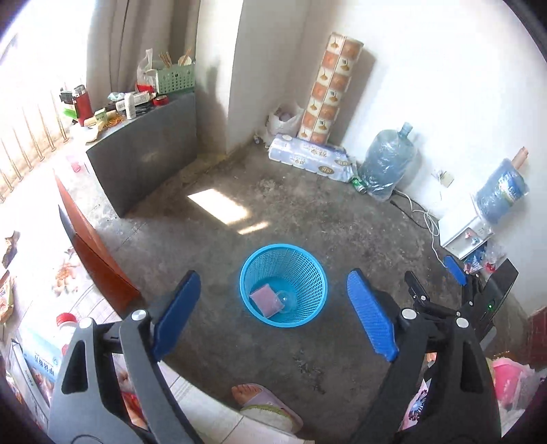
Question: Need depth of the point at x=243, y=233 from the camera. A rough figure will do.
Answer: ~89 cm

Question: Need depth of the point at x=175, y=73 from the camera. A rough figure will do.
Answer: ~68 cm

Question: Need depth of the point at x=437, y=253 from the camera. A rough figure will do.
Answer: ~105 cm

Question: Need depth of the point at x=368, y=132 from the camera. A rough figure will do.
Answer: ~119 cm

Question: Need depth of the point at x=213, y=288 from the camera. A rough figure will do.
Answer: ~73 cm

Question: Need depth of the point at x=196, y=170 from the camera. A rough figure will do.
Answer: ~105 cm

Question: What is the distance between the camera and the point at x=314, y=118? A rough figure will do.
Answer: ~111 cm

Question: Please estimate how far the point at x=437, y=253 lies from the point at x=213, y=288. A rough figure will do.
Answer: ~131 cm

